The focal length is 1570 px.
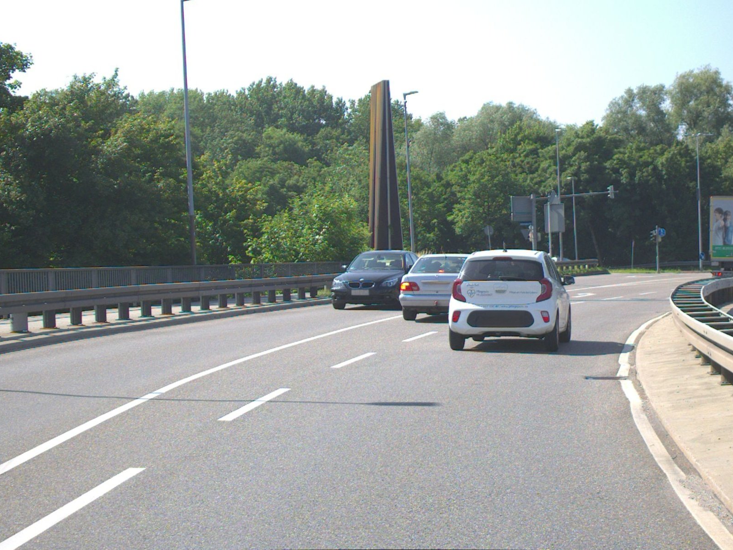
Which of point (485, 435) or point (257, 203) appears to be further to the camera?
point (257, 203)

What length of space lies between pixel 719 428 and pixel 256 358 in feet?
33.1

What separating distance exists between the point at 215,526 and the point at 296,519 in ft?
1.61

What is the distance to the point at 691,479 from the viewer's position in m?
10.5

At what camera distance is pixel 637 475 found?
35.3 feet

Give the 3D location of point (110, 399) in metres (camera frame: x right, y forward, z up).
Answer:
(-2.60, 16.01, -1.26)

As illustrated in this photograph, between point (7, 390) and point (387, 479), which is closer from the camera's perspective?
point (387, 479)

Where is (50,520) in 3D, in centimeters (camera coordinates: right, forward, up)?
(-181, 906, -140)

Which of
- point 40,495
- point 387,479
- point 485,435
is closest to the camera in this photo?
point 40,495

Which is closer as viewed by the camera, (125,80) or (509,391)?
(509,391)

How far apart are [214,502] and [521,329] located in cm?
1293

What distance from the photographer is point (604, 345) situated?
25.1m

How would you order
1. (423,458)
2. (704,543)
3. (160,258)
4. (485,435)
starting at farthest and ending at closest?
(160,258), (485,435), (423,458), (704,543)

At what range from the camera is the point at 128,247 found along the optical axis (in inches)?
1684

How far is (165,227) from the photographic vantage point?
145ft

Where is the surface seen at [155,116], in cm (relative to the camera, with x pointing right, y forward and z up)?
(-632, 4723, 472)

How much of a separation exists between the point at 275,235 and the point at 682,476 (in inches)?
1863

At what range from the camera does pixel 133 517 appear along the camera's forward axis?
29.9ft

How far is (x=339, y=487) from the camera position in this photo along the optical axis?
33.3ft

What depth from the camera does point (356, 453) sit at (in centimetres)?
1188

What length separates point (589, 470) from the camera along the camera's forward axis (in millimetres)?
10991

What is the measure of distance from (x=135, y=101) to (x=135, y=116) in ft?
1.82

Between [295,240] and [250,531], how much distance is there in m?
46.7
